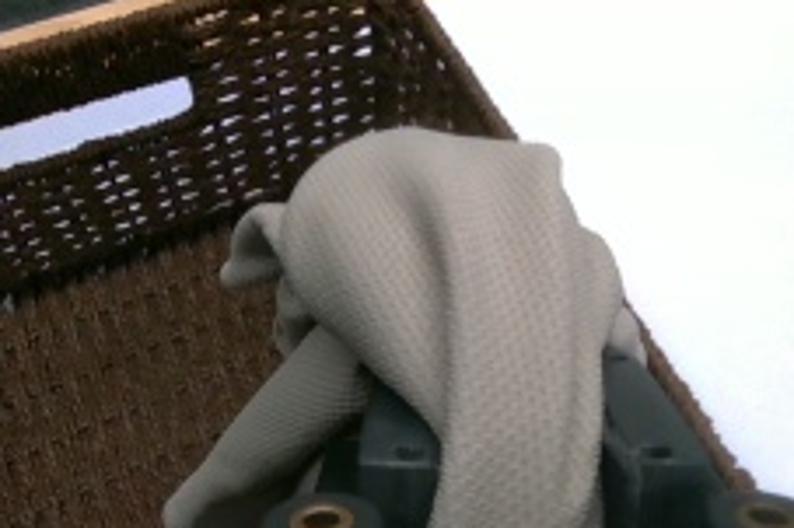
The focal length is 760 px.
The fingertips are 211 mm off the work surface.
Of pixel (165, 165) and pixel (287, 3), pixel (287, 3) is higher.
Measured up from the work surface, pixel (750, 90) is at 0 mm.
